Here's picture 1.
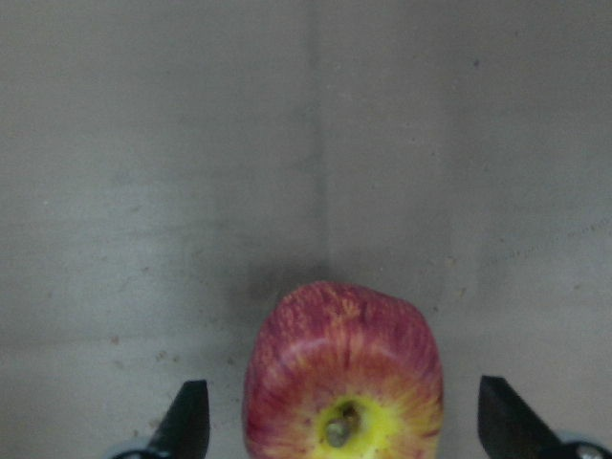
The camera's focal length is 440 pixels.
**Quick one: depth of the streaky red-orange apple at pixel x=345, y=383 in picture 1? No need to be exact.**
5 inches

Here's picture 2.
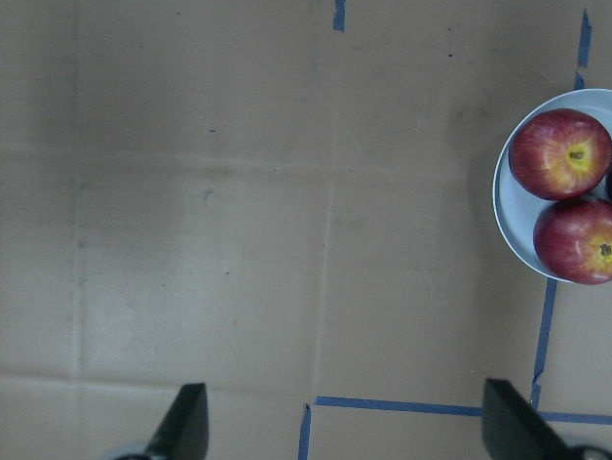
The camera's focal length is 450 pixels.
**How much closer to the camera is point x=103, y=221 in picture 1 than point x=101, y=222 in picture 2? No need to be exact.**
11 inches

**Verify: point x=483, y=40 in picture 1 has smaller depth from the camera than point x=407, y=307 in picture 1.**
No

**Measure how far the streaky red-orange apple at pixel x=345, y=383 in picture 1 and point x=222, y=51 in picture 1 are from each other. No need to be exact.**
5 inches

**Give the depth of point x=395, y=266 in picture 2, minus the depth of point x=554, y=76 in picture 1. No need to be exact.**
11 inches

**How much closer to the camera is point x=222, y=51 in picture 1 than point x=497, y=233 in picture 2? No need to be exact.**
11 inches

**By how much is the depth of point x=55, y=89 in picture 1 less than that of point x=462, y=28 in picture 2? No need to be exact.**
10 inches

